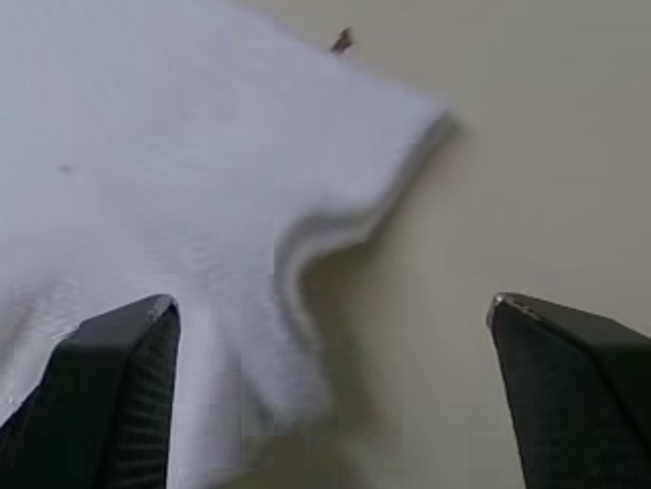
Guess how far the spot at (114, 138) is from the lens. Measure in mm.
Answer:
135 millimeters
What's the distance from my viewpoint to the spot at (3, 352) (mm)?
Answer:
123 millimeters
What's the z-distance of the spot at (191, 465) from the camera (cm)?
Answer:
11.0 centimeters
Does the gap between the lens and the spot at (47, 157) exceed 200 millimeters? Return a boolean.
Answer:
false
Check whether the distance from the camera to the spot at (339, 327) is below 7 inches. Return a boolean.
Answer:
true
